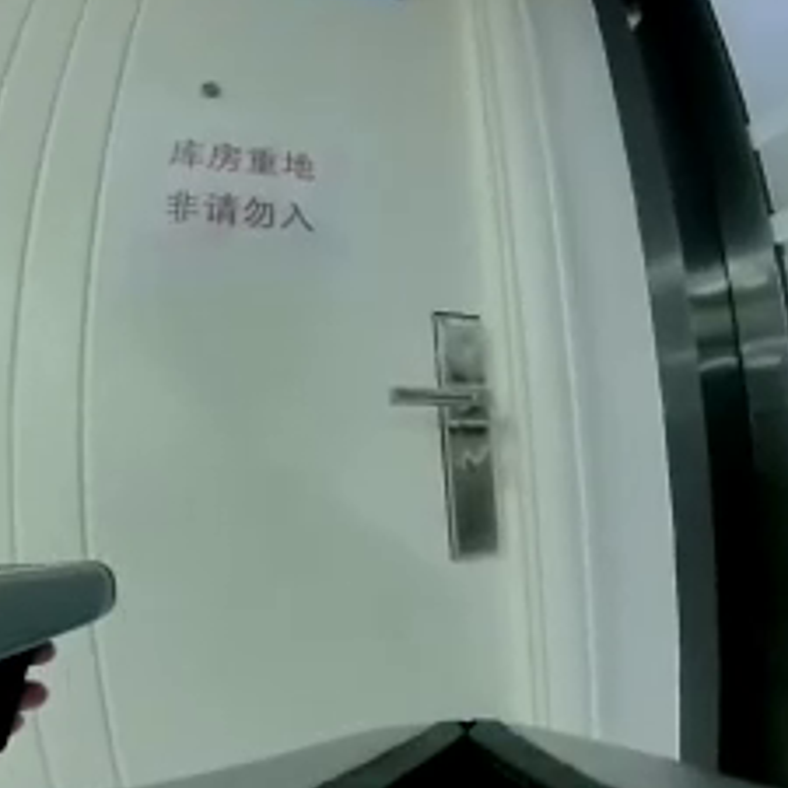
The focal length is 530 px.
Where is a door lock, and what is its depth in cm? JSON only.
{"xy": [457, 488], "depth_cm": 69.6}
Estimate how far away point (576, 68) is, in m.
0.852
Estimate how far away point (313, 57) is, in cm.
65.9
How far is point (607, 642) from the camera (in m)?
0.746
